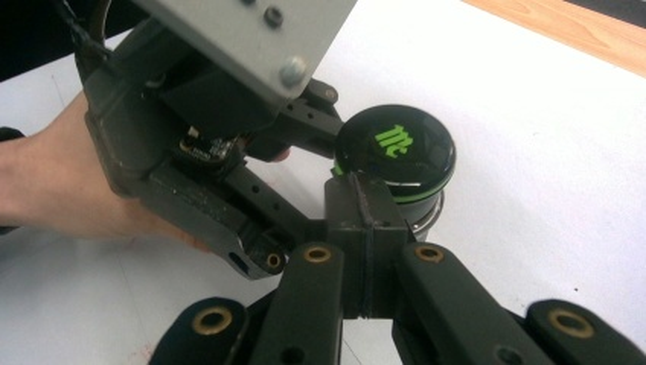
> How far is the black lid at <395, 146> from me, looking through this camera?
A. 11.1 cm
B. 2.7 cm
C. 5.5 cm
A. 11.1 cm
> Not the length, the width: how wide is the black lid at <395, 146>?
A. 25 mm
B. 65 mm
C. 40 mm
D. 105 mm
C. 40 mm
